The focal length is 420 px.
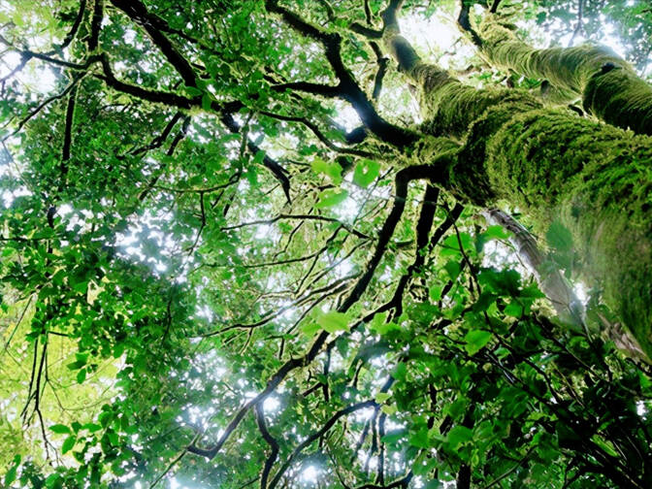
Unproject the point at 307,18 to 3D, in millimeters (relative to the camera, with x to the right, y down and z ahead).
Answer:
(-257, -2959, 5561)

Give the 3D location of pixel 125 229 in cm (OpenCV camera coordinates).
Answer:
(-131, -10, 271)

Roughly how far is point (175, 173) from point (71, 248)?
1.46 meters

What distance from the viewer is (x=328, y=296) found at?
14.7 ft

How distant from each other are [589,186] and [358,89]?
10.8ft

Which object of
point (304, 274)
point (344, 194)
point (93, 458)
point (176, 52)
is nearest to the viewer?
point (344, 194)

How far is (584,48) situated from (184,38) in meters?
3.05

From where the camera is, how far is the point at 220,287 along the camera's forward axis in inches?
163

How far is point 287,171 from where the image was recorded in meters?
5.30

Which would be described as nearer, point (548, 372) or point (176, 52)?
point (548, 372)

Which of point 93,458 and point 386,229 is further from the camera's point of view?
point 386,229

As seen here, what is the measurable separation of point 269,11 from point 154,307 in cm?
384

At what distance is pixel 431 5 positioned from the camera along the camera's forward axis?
6.26 metres

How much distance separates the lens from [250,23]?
9.92 ft

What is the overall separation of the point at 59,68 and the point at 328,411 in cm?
401

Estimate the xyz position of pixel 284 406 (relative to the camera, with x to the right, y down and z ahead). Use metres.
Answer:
(-0.36, 1.37, 3.60)

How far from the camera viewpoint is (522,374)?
1353mm

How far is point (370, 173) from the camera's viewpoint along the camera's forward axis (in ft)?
3.87

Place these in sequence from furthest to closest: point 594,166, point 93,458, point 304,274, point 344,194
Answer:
point 304,274
point 93,458
point 594,166
point 344,194

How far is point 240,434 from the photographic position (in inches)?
150

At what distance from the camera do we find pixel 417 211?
14.8ft

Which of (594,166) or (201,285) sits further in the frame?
(201,285)

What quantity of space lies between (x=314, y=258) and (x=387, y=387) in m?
1.61
